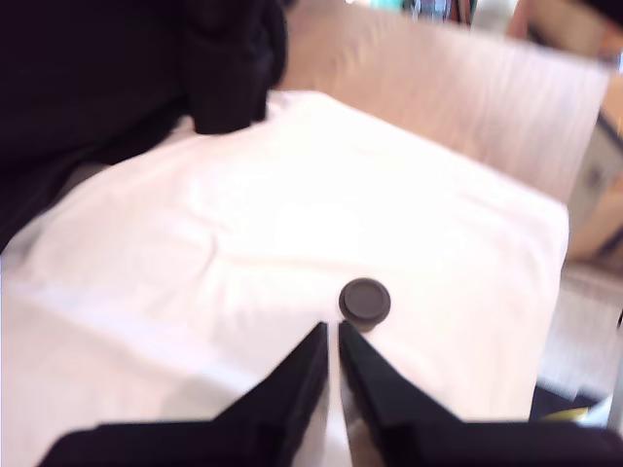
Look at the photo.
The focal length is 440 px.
Estimate how far from the lens the grey coffee capsule @ (366, 302) is.
(A) 32 cm
(B) 75 cm
(C) 21 cm
(D) 49 cm
=> A
Estimate how far from the lens the white cloth @ (242, 243) is.
(A) 5 cm
(B) 10 cm
(C) 36 cm
(D) 19 cm
=> C
Estimate how far from the lens the dark fabric @ (108, 79) is.
(A) 33 cm
(B) 56 cm
=> A
Estimate how far from the lens the spot at (121, 262) is.
(A) 18 cm
(B) 73 cm
(C) 36 cm
=> C
Estimate how far from the lens the spot at (408, 411) is.
(A) 5 cm
(B) 8 cm
=> B
Estimate how far from the lens the spot at (2, 383) is.
(A) 4 cm
(B) 16 cm
(C) 9 cm
(D) 32 cm
=> D
depth from camera for the spot at (276, 137)
(A) 84 cm
(B) 21 cm
(C) 167 cm
(D) 42 cm
=> D
